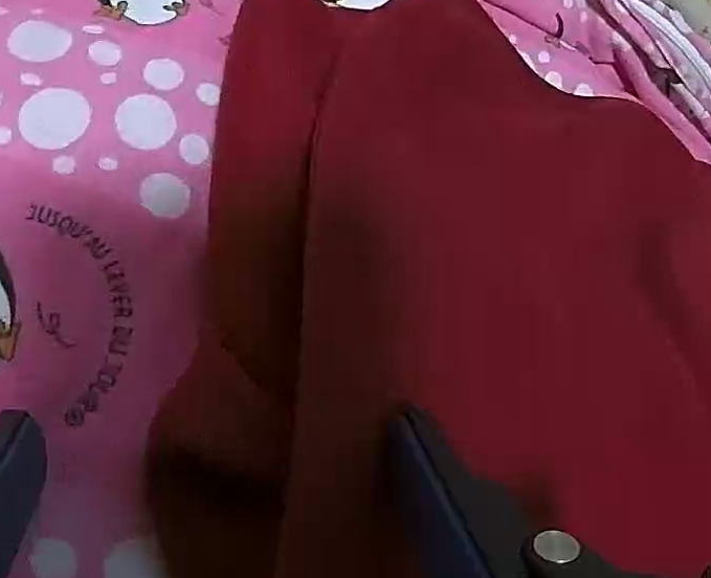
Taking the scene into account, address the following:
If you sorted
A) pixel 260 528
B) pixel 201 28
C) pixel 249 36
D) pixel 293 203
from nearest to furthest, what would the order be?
pixel 260 528 < pixel 293 203 < pixel 249 36 < pixel 201 28

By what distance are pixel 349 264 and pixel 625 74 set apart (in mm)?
289

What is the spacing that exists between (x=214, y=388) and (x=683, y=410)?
12.9 cm

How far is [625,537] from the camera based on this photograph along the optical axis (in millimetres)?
135

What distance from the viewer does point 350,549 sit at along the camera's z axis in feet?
0.339

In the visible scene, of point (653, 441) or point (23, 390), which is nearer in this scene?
point (23, 390)

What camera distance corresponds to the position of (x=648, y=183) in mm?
207

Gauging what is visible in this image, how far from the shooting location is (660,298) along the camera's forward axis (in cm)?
18.1

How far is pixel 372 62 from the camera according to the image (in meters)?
0.167

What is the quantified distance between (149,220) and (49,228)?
0.99 inches

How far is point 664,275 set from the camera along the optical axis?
18.8 cm

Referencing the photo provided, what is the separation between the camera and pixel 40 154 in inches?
5.70

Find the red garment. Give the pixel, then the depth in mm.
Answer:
(532, 305), 153 mm

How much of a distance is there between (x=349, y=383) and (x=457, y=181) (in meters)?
0.066

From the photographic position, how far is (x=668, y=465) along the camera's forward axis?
15.1 cm

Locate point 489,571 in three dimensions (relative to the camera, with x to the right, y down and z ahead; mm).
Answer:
(18, 35, 74)

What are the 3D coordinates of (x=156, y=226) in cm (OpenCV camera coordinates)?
(-4.8, -1.5, 15.2)

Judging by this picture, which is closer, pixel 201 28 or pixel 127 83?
pixel 127 83
